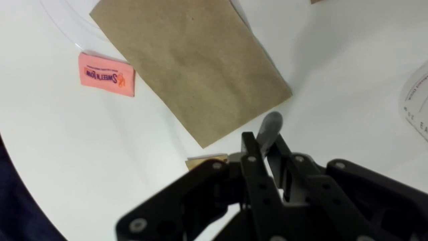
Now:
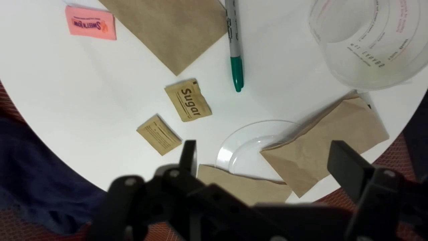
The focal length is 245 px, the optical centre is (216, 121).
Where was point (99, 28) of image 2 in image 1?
[115, 81]
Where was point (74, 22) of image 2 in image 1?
[86, 72]
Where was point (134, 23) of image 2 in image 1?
[158, 81]
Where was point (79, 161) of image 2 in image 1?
[71, 226]
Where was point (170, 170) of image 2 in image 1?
on the gripper
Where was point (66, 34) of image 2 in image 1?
[76, 83]
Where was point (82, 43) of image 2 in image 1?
[93, 95]
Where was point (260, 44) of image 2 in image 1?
[324, 123]
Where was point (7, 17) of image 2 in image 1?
[14, 58]
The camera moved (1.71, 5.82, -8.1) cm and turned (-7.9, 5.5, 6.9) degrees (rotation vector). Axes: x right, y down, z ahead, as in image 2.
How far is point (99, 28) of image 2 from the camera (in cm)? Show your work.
In image 1: (115, 81)
Lens distortion: small
With the camera's turn undone = (115, 81) rotated by (7.9, -5.5, -6.9) degrees = (76, 58)
Disparity in y = 58 − 28 = 30 px
Pixels from centre = 58 − 121 = -63 px
Depth = (focal length × move down − pixels from centre × move ahead) / disparity = (245 × 5.82 − (-63) × (-8.1)) / 30 = (1425.9 − 510.3) / 30 = 915.6 / 30 = 30.5 cm
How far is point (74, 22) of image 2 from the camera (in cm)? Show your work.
In image 1: (86, 72)
Lens distortion: small
With the camera's turn undone = (86, 72) rotated by (7.9, -5.5, -6.9) degrees = (41, 51)
Disparity in x = 41 − 74 = -33 px
Pixels from centre = 41 − 216 = -175 px
Depth = (focal length × move right − pixels from centre × move ahead) / disparity = (245 × 1.71 − (-175) × (-8.1)) / (-33) = (418.95 − 1417.5) / (-33) = -998.55 / (-33) = 30.3 cm
